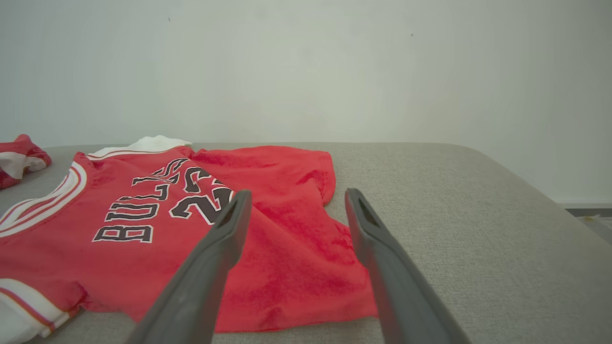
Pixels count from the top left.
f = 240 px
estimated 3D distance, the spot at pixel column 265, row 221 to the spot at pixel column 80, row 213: 225 millimetres
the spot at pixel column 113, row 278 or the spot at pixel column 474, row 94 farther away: the spot at pixel column 474, row 94
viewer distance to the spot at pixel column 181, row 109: 640 millimetres
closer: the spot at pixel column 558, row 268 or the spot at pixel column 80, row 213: the spot at pixel column 558, row 268
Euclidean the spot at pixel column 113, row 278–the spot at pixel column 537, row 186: 1020 millimetres
